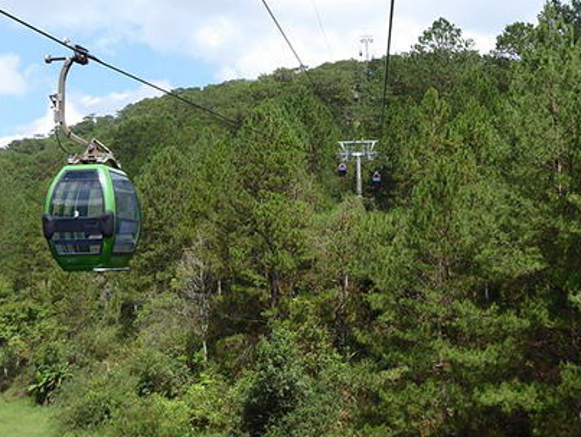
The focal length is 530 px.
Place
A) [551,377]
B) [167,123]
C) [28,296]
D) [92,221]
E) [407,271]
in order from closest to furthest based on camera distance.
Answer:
[92,221] → [551,377] → [407,271] → [28,296] → [167,123]

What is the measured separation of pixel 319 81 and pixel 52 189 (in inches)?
2561

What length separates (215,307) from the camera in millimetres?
31628

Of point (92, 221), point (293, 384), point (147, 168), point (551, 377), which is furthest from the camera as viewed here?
point (147, 168)

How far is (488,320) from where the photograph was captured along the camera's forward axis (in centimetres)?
1348

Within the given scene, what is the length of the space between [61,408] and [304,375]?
56.8 feet

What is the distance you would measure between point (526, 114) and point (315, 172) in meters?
24.5

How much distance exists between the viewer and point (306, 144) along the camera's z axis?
36.2 metres

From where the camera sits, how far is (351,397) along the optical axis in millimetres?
23008

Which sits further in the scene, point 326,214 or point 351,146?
point 351,146

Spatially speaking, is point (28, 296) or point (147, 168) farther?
point (28, 296)

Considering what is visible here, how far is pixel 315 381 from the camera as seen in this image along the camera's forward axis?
23869 mm

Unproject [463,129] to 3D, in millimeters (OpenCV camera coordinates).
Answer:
(9082, -4680, 26972)

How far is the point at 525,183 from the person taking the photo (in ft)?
44.8

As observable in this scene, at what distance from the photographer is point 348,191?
4070cm

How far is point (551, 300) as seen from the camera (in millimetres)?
12713

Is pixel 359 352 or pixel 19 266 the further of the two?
pixel 19 266

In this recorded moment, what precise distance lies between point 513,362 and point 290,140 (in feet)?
53.9

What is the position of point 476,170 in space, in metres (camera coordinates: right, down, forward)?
(7.20, -1.84, 19.91)

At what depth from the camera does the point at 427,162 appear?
28038mm

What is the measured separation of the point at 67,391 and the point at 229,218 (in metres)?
15.9

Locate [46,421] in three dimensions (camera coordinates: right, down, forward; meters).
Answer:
(-13.82, 11.61, 32.44)

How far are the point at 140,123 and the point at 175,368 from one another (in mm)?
44846
